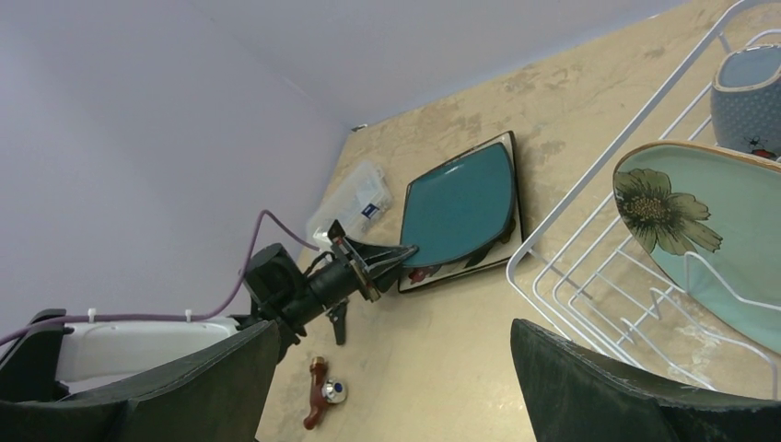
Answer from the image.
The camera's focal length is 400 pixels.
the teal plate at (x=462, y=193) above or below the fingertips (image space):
above
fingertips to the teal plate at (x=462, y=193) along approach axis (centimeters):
37.4
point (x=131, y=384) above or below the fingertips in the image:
below
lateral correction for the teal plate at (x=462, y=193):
right
